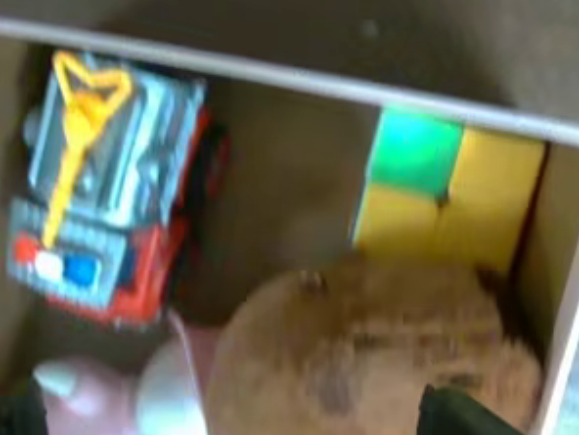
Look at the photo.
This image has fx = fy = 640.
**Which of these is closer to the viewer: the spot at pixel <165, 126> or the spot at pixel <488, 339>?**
spot at pixel <488, 339>

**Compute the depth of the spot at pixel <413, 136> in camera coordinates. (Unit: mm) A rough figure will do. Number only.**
199

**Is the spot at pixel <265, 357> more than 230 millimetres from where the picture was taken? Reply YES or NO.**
NO

